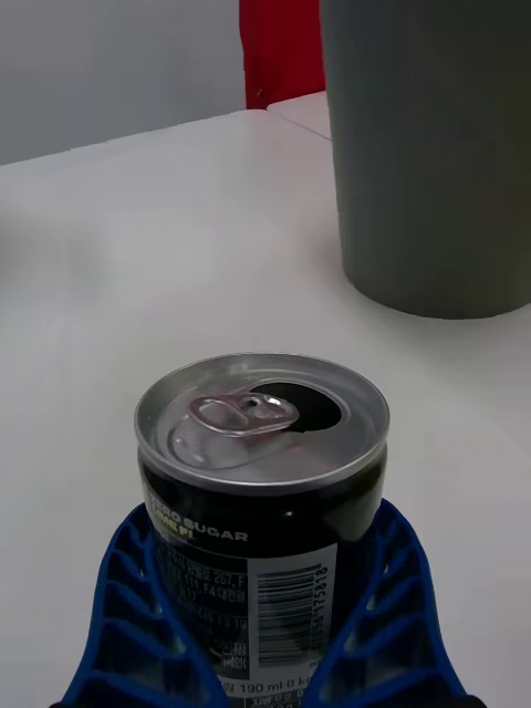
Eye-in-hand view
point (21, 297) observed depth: 364 millimetres
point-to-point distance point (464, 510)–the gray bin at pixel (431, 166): 177 millimetres
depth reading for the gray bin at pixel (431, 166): 233 millimetres
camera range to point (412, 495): 204 millimetres
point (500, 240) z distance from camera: 253 millimetres
